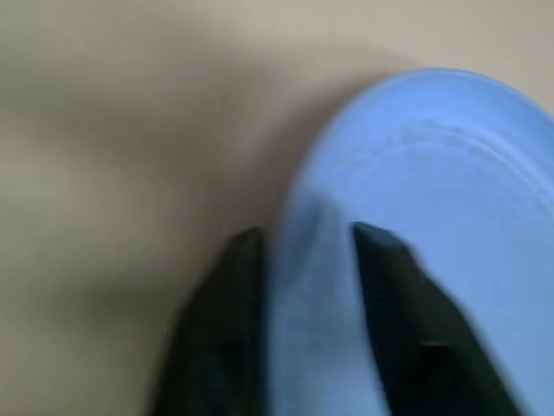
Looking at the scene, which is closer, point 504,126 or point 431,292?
point 431,292

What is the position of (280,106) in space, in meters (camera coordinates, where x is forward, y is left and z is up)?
(0.127, -0.003, 0.038)

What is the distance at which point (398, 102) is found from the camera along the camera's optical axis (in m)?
0.130

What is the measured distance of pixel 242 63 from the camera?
0.407ft

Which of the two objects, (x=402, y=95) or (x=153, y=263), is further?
(x=402, y=95)

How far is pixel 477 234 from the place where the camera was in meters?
0.143

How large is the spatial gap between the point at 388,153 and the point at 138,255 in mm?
92

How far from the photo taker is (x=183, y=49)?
0.116 m

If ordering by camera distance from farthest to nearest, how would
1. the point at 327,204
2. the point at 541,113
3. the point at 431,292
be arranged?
the point at 541,113, the point at 327,204, the point at 431,292

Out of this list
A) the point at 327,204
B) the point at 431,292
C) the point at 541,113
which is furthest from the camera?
the point at 541,113

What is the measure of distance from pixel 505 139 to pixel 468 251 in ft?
0.188

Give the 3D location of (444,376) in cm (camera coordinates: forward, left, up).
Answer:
(6.2, -3.2, -3.1)

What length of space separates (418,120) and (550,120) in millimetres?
71

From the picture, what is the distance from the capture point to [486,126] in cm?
15.0

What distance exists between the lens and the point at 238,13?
0.130 metres

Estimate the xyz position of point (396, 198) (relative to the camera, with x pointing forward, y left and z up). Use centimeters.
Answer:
(12.5, -4.5, 0.4)

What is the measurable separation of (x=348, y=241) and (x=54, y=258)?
0.270 ft

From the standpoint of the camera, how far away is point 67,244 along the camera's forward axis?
3.51 inches

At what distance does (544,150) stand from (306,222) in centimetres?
13.4

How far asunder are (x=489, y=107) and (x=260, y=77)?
102 millimetres

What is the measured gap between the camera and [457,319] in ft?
0.215

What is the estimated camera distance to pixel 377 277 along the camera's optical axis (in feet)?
0.258

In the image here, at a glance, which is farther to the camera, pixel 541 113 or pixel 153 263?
pixel 541 113
